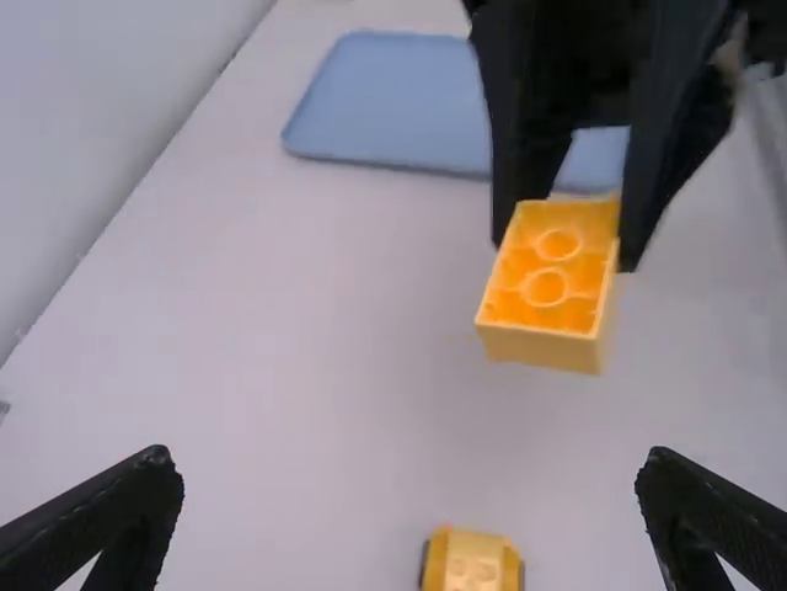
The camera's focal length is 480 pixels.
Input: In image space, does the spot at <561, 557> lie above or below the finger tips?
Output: Below.
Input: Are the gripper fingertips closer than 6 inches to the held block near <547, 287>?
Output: Yes.
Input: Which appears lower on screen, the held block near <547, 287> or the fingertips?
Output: The fingertips.
